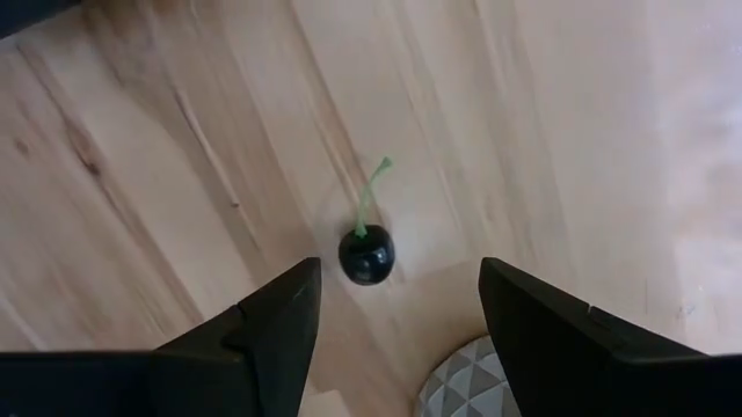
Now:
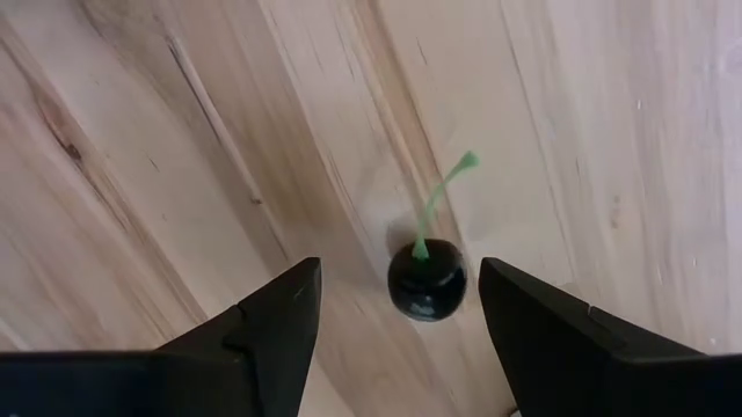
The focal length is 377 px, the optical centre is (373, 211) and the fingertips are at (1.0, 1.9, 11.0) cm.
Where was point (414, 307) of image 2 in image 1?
[357, 274]
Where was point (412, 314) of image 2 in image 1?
[355, 280]
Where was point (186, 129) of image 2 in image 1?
[183, 153]
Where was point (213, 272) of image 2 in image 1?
[201, 265]
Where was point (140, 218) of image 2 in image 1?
[143, 222]
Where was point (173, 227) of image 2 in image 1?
[169, 229]
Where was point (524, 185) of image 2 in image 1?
[425, 184]
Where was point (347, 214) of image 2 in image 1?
[301, 212]
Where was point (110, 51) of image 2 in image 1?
[131, 100]
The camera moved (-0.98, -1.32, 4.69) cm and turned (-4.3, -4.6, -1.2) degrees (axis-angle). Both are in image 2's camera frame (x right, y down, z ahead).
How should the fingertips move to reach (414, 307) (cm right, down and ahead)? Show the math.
Same point in image 1: (357, 274)
Lens distortion: small
Corrected for the turn = (357, 274) rotated by (4.3, 4.6, 1.2) degrees = (386, 245)
Shift in y = 245 − 307 = -62 px
Pixels from centre = 245 − 211 = 34 px
Depth = (focal length × move down − pixels from centre × move ahead) ÷ shift = (377 × (-1.32) − 34 × 4.69) ÷ (-62) = (-497.64 − 159.46) ÷ (-62) = -657.1 ÷ (-62) = 10.6 cm
Right of the camera = (x − centre x) × depth ÷ focal length = (414 − 373) × 10.6 ÷ 377 = 1.2 cm
Down from the camera = (y − centre y) × depth ÷ focal length = (307 − 211) × 10.6 ÷ 377 = 2.7 cm
Offset = (right, down, depth) − fingertips = (1.2, 2.7, 10.6) − (1.0, 1.9, 11.0) = (0.2, 0.8, -0.4) cm
Would the fingertips close on that exact spot? yes
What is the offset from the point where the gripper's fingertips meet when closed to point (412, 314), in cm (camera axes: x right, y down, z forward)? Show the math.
Same point in image 1: (355, 280)
Lens distortion: small
Corrected for the turn = (355, 280) rotated by (4.3, 4.6, 1.2) degrees = (384, 251)
Shift in y = 251 − 314 = -63 px
Pixels from centre = 251 − 211 = 40 px
Depth = (focal length × move down − pixels from centre × move ahead) ÷ shift = (377 × (-1.32) − 40 × 4.69) ÷ (-63) = (-497.64 − 187.6) ÷ (-63) = -685.24 ÷ (-63) = 10.9 cm
Right of the camera = (x − centre x) × depth ÷ focal length = (412 − 373) × 10.9 ÷ 377 = 1.1 cm
Down from the camera = (y − centre y) × depth ÷ focal length = (314 − 211) × 10.9 ÷ 377 = 3.0 cm
Offset = (right, down, depth) − fingertips = (1.1, 3.0, 10.9) − (1.0, 1.9, 11.0) = (0.1, 1.1, -0.1) cm
Would the fingertips close on that exact spot? yes
